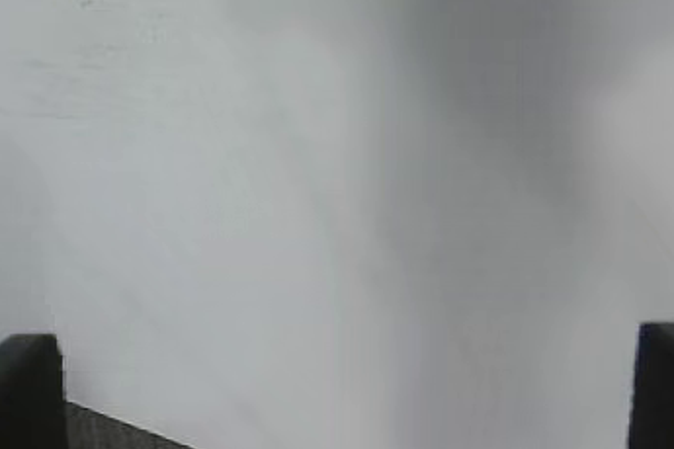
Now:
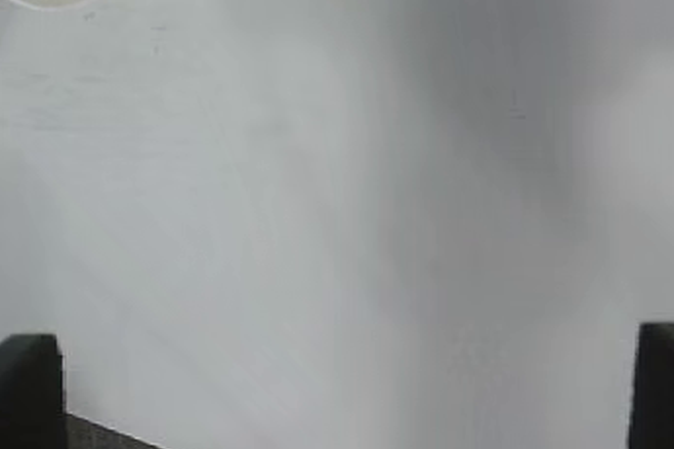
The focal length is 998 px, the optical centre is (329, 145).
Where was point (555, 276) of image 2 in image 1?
[555, 263]
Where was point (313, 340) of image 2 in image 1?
[313, 328]
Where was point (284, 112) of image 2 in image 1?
[283, 99]
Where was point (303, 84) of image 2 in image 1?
[303, 71]
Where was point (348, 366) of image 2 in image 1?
[348, 353]
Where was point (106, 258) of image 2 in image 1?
[105, 246]
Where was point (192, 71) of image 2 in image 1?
[191, 58]
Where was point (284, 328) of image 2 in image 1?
[283, 316]
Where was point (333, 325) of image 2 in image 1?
[332, 312]
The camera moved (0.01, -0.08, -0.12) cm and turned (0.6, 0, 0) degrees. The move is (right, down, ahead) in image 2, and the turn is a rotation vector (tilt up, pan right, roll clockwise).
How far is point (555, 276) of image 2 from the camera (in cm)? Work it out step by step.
Match in image 1: (555, 263)
Lens distortion: small
Without the rotation = (555, 263) rotated by (-0.6, 0, 0) degrees = (555, 274)
Shift in y = 274 - 276 = -2 px, too small to triangulate
Depth: about 33.8 cm
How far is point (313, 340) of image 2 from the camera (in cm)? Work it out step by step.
Match in image 1: (313, 328)
Lens distortion: small
Without the rotation = (313, 328) rotated by (-0.6, 0, 0) degrees = (313, 339)
Shift in y = 339 - 340 = -1 px, too small to triangulate
Depth: about 40.3 cm
